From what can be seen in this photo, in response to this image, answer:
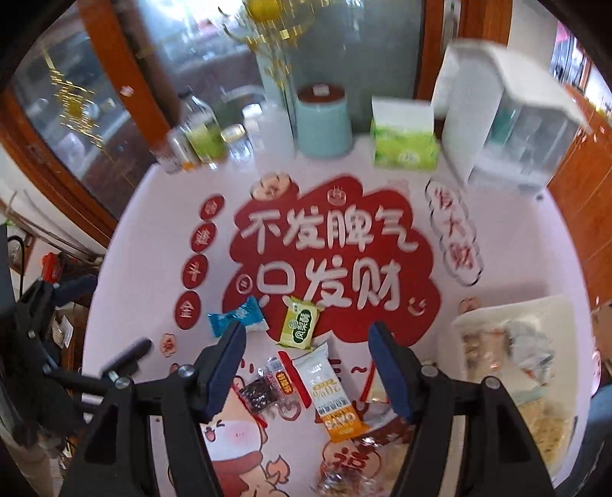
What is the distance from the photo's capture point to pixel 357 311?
1.001 feet

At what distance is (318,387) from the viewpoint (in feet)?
0.826

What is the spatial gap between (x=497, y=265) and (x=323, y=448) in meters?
0.387

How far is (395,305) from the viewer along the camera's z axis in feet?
0.987

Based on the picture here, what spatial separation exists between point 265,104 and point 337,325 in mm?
390

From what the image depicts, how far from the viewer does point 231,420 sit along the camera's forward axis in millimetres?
255

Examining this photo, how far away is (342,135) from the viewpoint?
39.6 centimetres

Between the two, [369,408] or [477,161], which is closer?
[369,408]

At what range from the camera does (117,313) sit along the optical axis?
346 mm

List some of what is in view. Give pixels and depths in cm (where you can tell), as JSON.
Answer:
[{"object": "green tissue box", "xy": [403, 139], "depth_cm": 35.8}, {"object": "white dispenser", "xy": [508, 126]}, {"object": "dark clear-wrapped snack", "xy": [262, 393]}, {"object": "teal canister", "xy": [324, 122], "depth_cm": 36.0}, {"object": "blue packet", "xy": [237, 316]}, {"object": "green packet", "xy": [300, 323], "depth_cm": 28.9}]

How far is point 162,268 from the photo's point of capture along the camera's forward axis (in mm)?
373

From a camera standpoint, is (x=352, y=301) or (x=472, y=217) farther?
(x=472, y=217)

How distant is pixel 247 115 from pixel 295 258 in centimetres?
30.6

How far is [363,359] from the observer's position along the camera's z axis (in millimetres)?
276

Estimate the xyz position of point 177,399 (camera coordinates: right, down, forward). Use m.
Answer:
(-0.042, 0.044, 0.058)

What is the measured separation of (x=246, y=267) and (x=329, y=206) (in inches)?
6.69

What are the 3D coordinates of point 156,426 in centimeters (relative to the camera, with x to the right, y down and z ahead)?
(-24.5, 26.5, 25.0)

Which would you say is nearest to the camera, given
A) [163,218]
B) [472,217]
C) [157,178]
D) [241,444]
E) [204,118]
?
[241,444]
